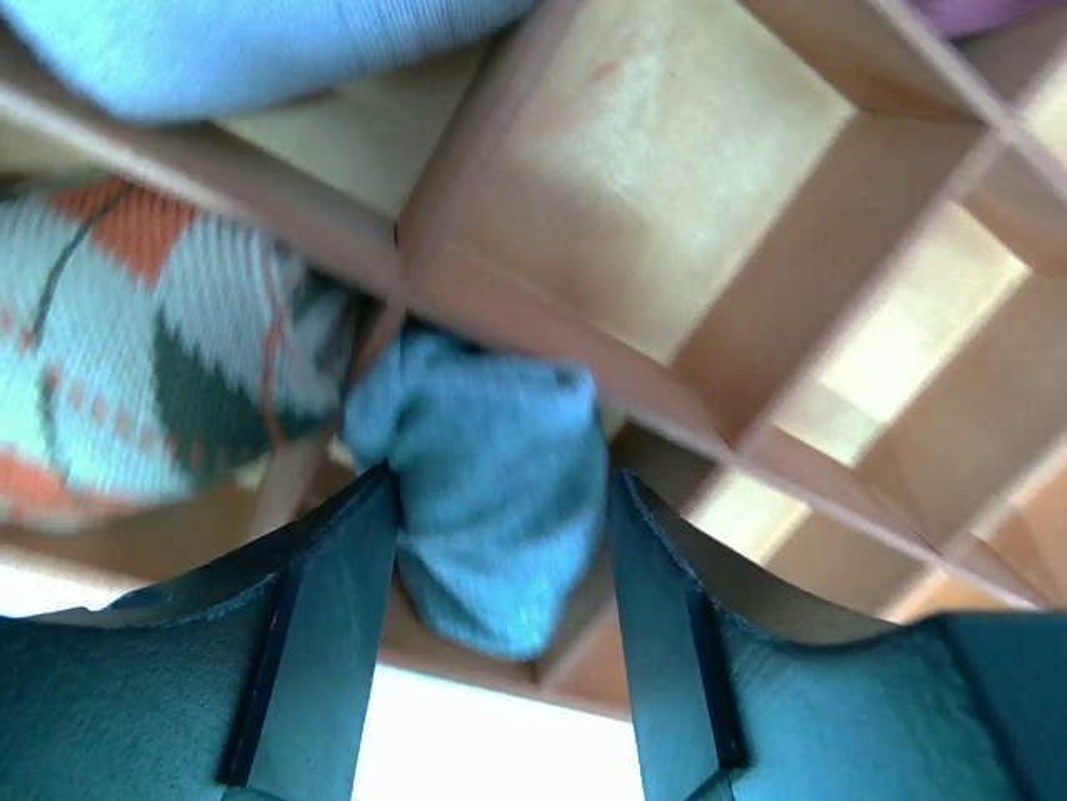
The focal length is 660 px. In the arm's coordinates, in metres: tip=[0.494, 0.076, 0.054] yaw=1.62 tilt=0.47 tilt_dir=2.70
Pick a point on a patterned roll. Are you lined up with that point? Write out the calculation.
Patterned roll: at (142, 357)
Spot straight below the gripper: (505, 482)
Error right in the image: about -0.059 m
Error up in the image: about 0.046 m
Image right, in the arm's axes = (cos(yaw), sin(yaw)) = (cos(1.62), sin(1.62)) = (-0.049, 0.999)
Image up, in the arm's axes = (-sin(yaw), cos(yaw)) = (-0.999, -0.049)
Move = error right * image right + error up * image up = -0.059 * (-0.049, 0.999) + 0.046 * (-0.999, -0.049) = (-0.043, -0.061) m
Goal = tip + move = (0.494, 0.076) + (-0.043, -0.061) = (0.451, 0.015) m
Length of the move = sqrt((-0.043)^2 + (-0.061)^2) = 0.075 m
Lined up (within 0.02 m)? 0.075 >= 0.02, so no
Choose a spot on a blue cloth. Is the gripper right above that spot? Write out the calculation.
Blue cloth: at (252, 40)
Spot straight below the gripper: (505, 482)
Error right in the image: about -0.038 m
Error up in the image: about 0.088 m
Image right, in the arm's axes = (cos(yaw), sin(yaw)) = (cos(1.62), sin(1.62)) = (-0.049, 0.999)
Image up, in the arm's axes = (-sin(yaw), cos(yaw)) = (-0.999, -0.049)
Move = error right * image right + error up * image up = -0.038 * (-0.049, 0.999) + 0.088 * (-0.999, -0.049) = (-0.086, -0.042) m
Goal = tip + move = (0.494, 0.076) + (-0.086, -0.042) = (0.408, 0.034) m
Length of the move = sqrt((-0.086)^2 + (-0.042)^2) = 0.096 m
Lined up (within 0.02 m)? 0.096 >= 0.02, so no
